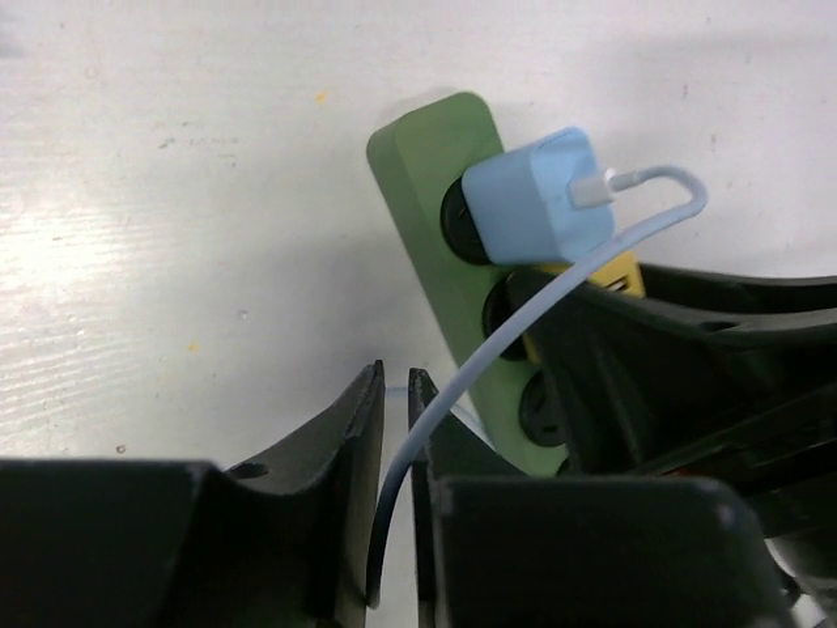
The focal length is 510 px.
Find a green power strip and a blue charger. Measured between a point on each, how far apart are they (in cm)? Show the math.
Green power strip: pixel (420, 153), depth ~ 19.3 cm
Blue charger: pixel (527, 216), depth ~ 17.4 cm
Gap across the image ~ 4.5 cm
Depth gap = 19.3 - 17.4 = 1.9 cm
Straight-line distance = sqrt(gap across the image**2 + depth gap**2) = sqrt(4.5**2 + 1.9**2) = 4.9 cm
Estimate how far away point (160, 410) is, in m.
0.187
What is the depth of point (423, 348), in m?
0.231
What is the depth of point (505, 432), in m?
0.224
